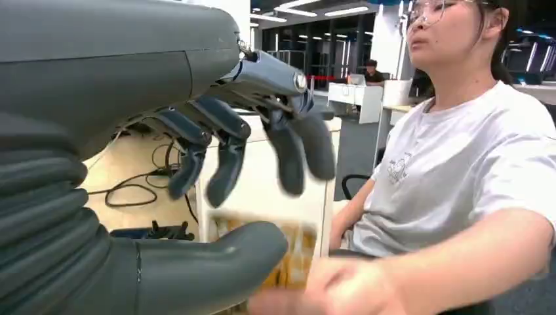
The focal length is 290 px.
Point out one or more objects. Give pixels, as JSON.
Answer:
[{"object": "blurred yellow card", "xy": [289, 252]}]

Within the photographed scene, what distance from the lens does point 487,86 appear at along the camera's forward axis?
1.973 feet
